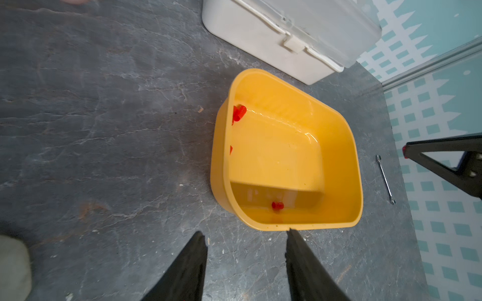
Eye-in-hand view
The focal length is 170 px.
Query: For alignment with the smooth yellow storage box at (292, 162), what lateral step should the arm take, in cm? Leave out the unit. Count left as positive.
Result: -8.2
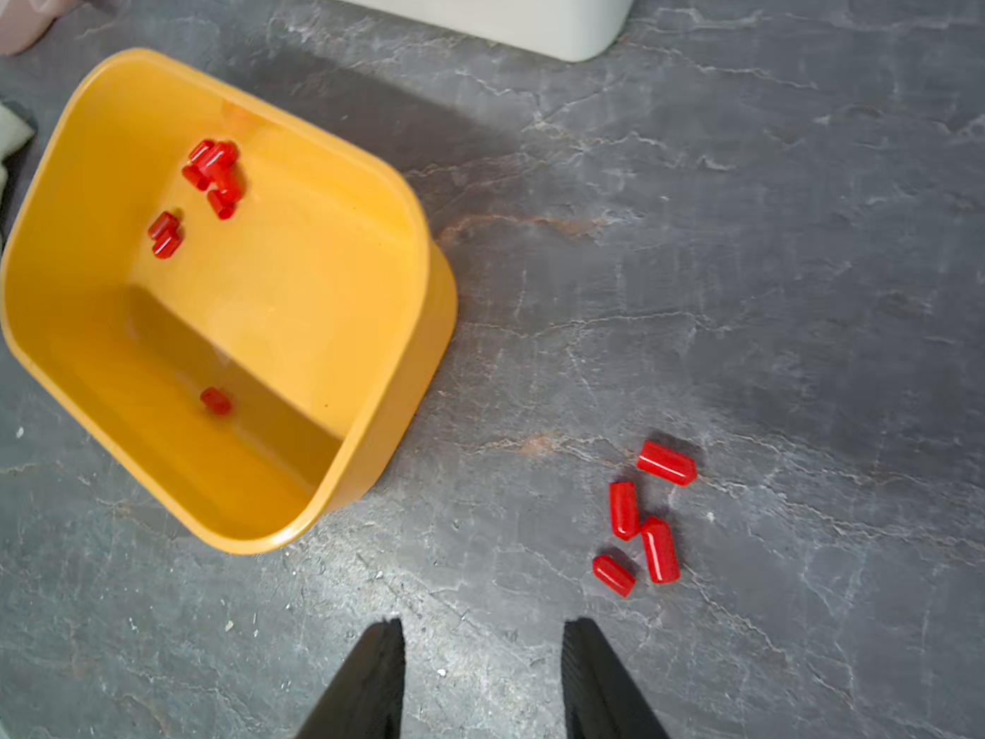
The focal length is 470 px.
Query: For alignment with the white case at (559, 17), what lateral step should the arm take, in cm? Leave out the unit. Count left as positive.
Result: -3.3
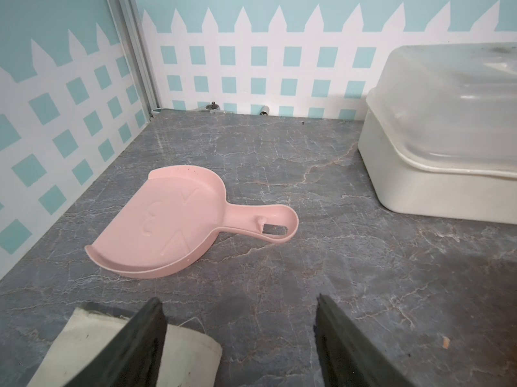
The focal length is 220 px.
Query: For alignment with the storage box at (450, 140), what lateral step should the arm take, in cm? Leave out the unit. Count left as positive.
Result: -18.3
